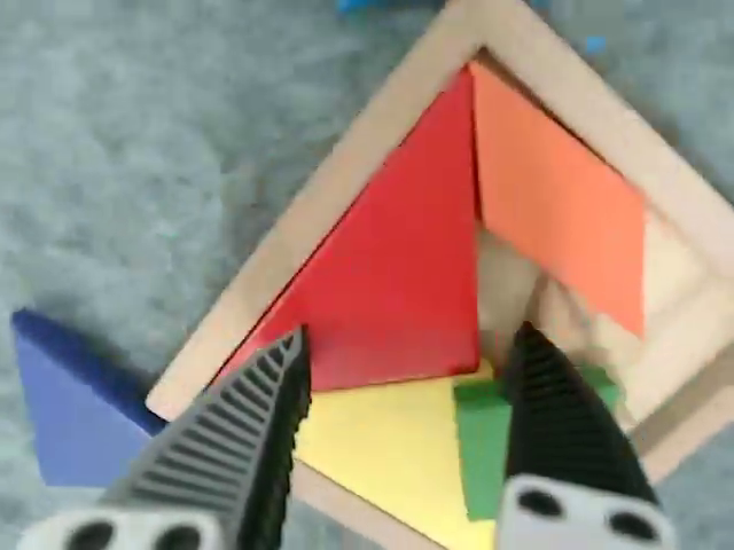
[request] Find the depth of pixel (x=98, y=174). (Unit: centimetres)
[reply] approximately 10.9 centimetres
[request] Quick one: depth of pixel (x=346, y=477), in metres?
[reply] approximately 0.137 metres
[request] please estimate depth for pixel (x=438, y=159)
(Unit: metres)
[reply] approximately 0.102 metres
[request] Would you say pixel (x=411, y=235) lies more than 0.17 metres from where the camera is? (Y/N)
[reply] N
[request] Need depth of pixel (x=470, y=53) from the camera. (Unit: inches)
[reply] approximately 3.8 inches
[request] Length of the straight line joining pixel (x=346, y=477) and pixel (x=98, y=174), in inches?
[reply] approximately 3.7 inches
